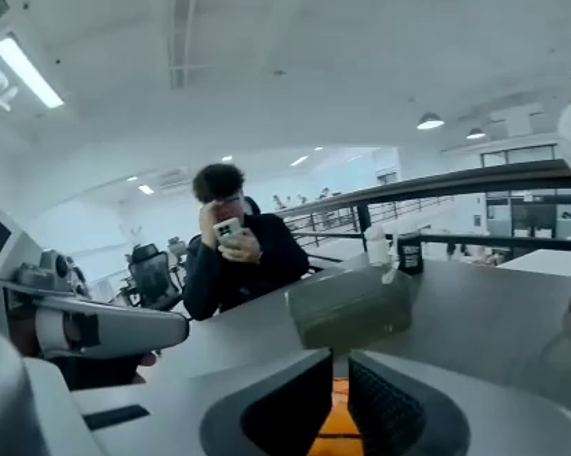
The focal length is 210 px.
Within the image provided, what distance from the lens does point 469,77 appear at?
257.8 cm

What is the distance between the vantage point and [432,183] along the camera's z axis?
1.866 ft

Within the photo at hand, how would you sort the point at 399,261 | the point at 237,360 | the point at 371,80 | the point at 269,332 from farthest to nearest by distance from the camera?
the point at 371,80 → the point at 399,261 → the point at 269,332 → the point at 237,360

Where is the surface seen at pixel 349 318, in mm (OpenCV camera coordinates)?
(96, 144, 297)

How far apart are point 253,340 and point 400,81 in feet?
15.171

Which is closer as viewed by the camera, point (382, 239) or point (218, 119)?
point (382, 239)

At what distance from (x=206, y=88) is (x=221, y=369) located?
3802 mm

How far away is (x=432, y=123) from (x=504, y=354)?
14.509ft

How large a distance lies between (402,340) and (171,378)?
18.05 inches

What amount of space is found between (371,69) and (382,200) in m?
3.605

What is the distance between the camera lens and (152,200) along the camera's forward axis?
5134mm

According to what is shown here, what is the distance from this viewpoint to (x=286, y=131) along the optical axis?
357.9cm

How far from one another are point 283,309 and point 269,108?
356.8 cm

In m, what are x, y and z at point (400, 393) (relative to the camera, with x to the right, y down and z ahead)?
(0.038, 0.060, 0.054)

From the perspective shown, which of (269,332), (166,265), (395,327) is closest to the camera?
(395,327)

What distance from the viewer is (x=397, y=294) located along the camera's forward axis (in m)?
0.292

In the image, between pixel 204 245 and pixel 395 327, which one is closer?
pixel 395 327

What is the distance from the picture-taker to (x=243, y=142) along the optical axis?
11.562 ft

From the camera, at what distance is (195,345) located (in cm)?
48.0

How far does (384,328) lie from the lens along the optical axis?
0.298m

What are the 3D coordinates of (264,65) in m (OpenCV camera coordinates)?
(-0.467, -2.563, 3.002)

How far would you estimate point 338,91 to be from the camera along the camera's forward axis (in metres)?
3.354
